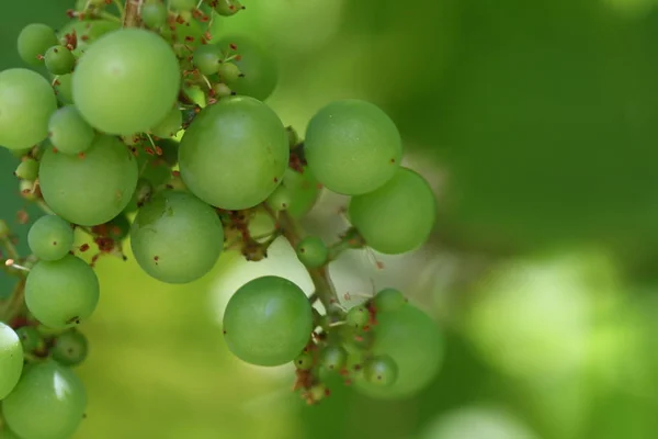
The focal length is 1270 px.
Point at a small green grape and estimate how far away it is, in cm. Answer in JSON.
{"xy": [234, 153], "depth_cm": 12.5}
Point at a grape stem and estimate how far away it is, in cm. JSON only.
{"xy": [314, 273], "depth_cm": 14.4}
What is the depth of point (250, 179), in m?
0.13
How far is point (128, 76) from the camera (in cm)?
11.6
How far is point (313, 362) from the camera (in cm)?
14.0
